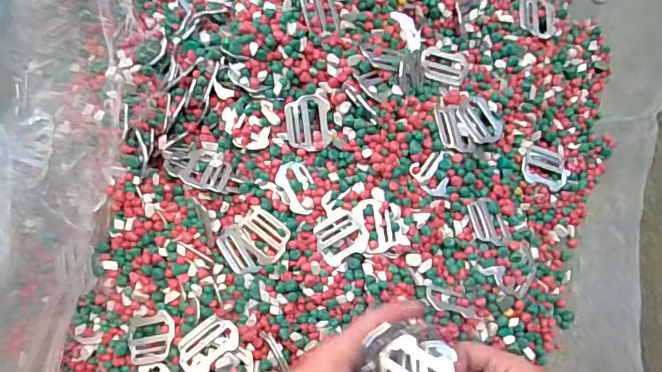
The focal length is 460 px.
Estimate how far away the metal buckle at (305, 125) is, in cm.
49.0
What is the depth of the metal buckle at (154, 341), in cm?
45.2
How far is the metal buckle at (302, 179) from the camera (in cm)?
49.3
